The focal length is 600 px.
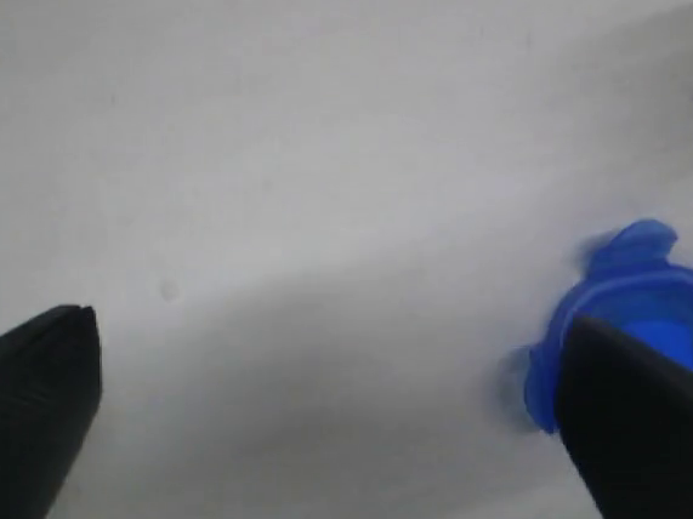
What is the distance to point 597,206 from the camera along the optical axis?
0.26 meters

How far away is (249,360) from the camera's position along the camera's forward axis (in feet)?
0.80

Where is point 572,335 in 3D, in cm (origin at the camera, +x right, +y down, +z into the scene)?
(4.3, 1.4, 11.6)

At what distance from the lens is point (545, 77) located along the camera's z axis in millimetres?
264

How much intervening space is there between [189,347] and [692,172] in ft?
0.74

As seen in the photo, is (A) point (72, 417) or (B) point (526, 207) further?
(B) point (526, 207)

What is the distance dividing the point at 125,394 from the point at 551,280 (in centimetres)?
17.9

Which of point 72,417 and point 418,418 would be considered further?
point 418,418

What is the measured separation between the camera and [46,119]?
0.820 feet

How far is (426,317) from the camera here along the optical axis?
0.25 m

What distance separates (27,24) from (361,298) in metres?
0.19

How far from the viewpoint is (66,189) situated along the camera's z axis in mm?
247

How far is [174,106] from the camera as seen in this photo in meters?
0.25

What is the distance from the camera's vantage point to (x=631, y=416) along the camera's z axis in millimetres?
98

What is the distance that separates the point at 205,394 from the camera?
0.24 m

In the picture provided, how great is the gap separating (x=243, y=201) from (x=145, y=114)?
57mm

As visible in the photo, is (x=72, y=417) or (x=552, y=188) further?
(x=552, y=188)

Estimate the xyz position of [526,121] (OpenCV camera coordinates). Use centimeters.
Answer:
(7.9, -6.1, 26.1)

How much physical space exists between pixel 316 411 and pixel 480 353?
7.0 cm

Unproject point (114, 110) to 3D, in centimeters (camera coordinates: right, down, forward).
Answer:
(-9.9, -6.3, 25.2)

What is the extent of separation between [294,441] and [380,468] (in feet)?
0.12
